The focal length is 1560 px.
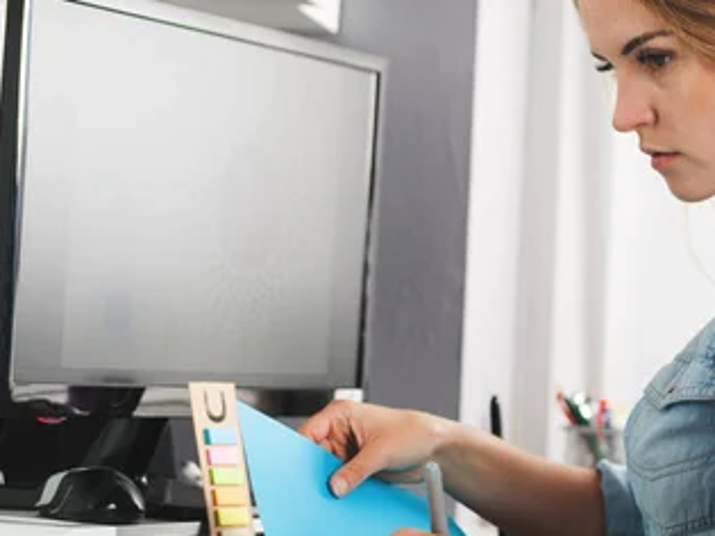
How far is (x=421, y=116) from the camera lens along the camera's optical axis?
1.97 m

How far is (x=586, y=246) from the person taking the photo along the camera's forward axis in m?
2.28

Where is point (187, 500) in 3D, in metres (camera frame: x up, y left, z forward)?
(-0.21, 0.16, 1.43)

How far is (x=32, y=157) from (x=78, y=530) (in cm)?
32

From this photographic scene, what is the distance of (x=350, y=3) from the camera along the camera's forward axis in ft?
6.59

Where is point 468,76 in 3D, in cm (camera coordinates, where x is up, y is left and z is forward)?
(24, -14, 195)

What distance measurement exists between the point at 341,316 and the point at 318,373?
72 millimetres

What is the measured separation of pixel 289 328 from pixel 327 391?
9 cm

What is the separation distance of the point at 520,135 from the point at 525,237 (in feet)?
0.47

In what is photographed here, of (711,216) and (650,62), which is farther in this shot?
(711,216)

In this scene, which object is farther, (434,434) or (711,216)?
(711,216)

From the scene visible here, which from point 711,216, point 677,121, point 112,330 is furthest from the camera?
point 711,216

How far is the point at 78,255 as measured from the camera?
1.36 m

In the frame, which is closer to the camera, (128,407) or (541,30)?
(128,407)

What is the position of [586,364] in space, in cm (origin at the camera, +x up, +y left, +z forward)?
(-14, -34, 229)

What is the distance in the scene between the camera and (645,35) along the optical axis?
3.85 feet

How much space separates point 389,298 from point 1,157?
0.77m

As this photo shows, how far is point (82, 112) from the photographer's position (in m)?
1.36

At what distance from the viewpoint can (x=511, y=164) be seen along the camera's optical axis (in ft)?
7.03

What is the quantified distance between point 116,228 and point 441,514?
1.37 ft

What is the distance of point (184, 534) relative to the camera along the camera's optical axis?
4.19 feet

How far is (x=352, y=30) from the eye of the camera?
2007 mm

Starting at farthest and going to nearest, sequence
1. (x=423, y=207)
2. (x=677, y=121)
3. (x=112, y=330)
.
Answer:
(x=423, y=207) > (x=112, y=330) > (x=677, y=121)
